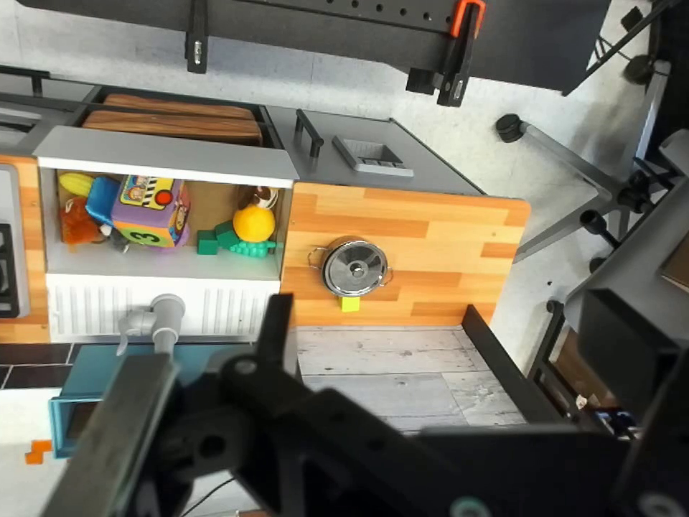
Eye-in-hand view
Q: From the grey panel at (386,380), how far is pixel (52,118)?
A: approx. 63.4 cm
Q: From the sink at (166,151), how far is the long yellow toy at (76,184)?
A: approx. 12.6 cm
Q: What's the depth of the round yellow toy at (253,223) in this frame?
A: approx. 76.8 cm
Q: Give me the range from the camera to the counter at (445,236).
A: approx. 78.8 cm
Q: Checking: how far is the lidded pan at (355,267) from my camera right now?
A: approx. 75.4 cm
